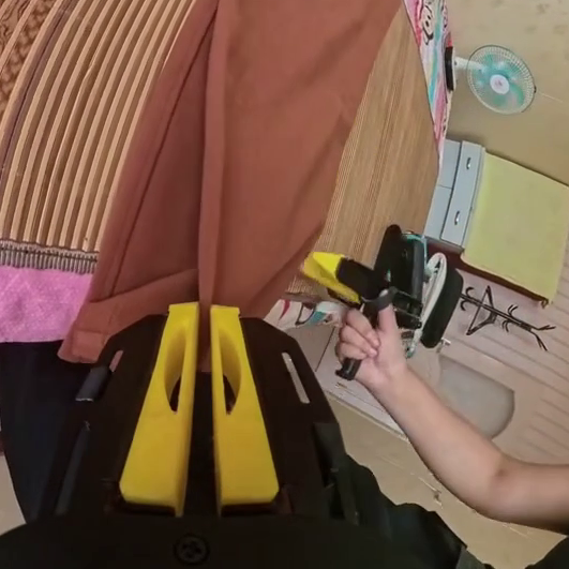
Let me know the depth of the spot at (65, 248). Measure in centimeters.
approx. 17.3 cm
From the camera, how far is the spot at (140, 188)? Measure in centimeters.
approx. 19.8 cm
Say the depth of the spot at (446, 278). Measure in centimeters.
approx. 122.0 cm
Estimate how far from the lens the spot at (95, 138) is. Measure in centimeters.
approx. 16.8 cm
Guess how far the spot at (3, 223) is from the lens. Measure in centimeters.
approx. 12.9 cm
